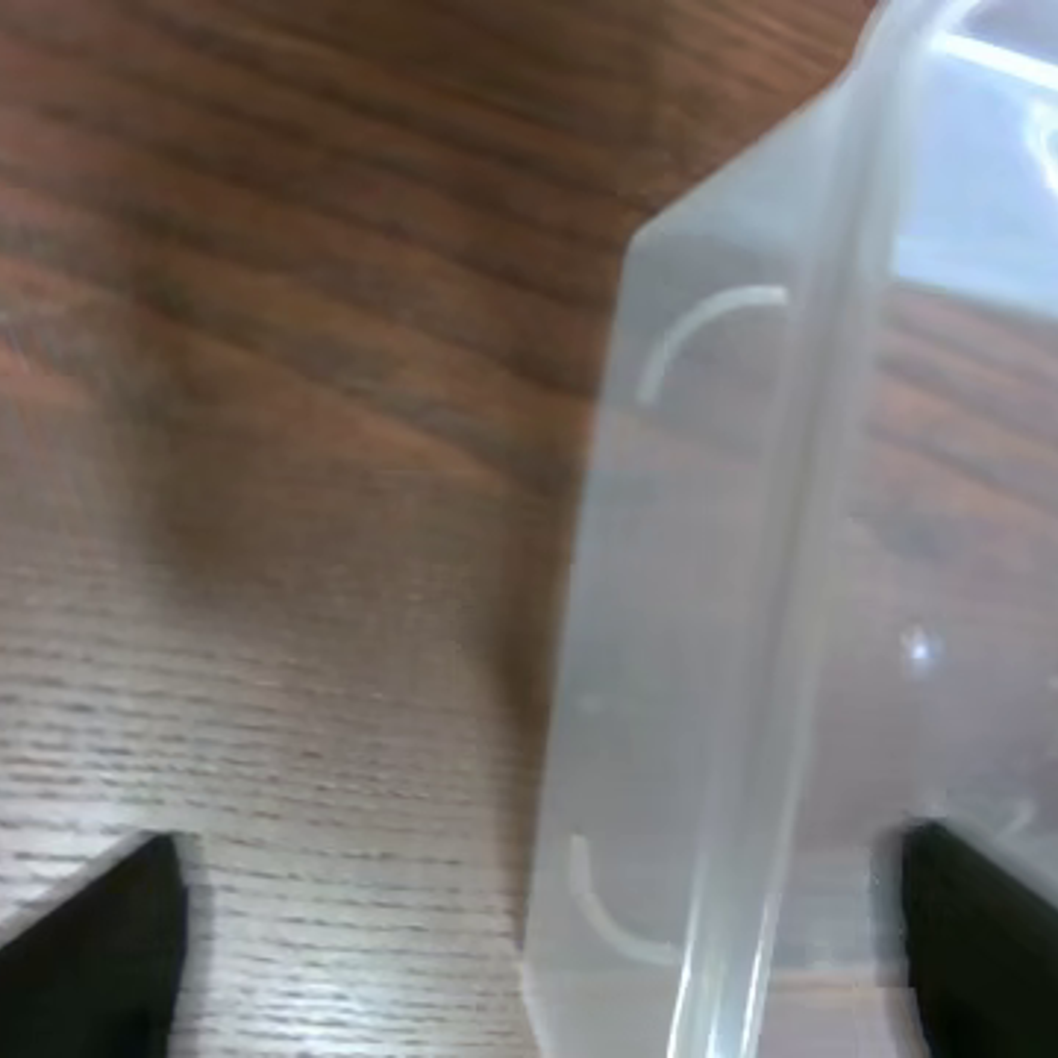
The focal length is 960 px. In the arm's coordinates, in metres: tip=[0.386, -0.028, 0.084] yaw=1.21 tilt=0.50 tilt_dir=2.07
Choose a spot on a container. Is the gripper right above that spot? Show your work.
Container: pixel (1035, 571)
Where the gripper would land: (405, 665)
Gap right in the image: about 0.153 m
Gap up in the image: about 0.014 m
Image right, in the arm's axes = (cos(yaw), sin(yaw)) = (cos(1.21), sin(1.21)) = (0.353, 0.936)
Image up, in the arm's axes = (-sin(yaw), cos(yaw)) = (-0.936, 0.353)
Move = gap right * image right + gap up * image up = 0.153 * (0.353, 0.936) + 0.014 * (-0.936, 0.353) = (0.041, 0.148) m
Target = tip + move = (0.386, -0.028) + (0.041, 0.148) = (0.427, 0.120) m
Distance to move = sqrt(0.041^2 + 0.148^2) = 0.154 m
Lined up (within 0.02 m)? 0.154 >= 0.02, so no
